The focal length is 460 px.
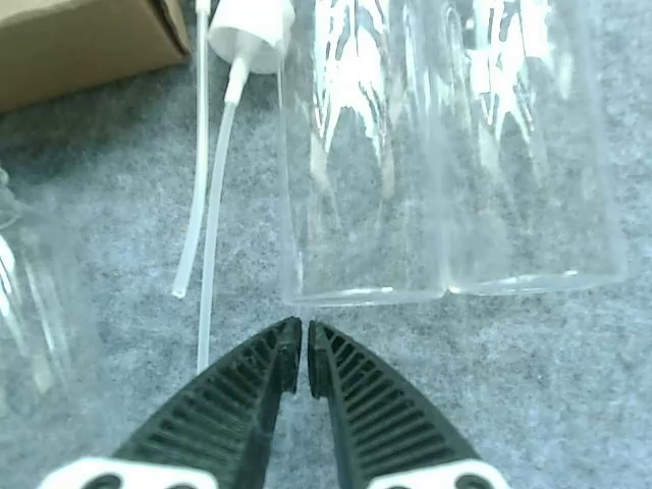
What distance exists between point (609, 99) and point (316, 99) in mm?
93

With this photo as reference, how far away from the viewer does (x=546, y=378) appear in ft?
0.439

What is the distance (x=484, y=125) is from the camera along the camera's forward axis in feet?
0.476

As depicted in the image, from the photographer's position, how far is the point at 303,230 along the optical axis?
141 millimetres

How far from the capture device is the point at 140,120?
0.148m

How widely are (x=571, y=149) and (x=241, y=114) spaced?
10.4cm

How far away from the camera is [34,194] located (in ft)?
0.474

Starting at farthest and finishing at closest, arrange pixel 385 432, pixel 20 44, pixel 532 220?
pixel 532 220
pixel 20 44
pixel 385 432

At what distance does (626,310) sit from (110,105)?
17.1 cm

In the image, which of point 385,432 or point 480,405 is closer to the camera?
point 385,432

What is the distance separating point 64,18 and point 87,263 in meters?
0.068

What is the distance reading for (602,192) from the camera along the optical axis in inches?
5.57

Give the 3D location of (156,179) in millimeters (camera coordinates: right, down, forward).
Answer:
(-57, -20, 145)

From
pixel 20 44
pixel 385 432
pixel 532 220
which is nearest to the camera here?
pixel 385 432

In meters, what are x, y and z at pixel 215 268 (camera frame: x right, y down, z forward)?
(-0.037, 0.007, 0.140)

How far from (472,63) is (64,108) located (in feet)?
0.433

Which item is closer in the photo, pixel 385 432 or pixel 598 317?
pixel 385 432

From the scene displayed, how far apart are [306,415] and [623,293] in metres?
0.101

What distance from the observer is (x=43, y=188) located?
5.70 inches

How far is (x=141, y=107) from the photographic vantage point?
0.487ft

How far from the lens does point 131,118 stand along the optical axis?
148 millimetres

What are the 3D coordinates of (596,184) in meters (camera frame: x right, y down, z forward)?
(0.080, -0.019, 0.142)
